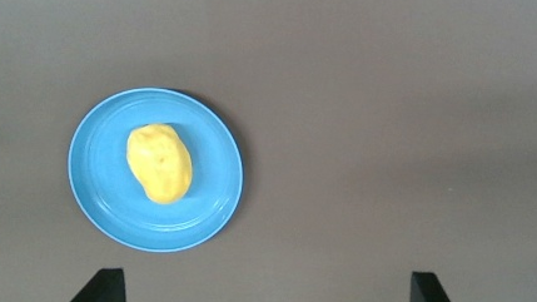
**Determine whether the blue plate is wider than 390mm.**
no

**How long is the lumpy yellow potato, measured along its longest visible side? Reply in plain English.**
It measures roughly 87mm.

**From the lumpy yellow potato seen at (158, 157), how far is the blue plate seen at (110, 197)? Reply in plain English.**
The distance is about 109mm.

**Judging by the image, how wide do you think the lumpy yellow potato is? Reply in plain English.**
I'd say 61mm.

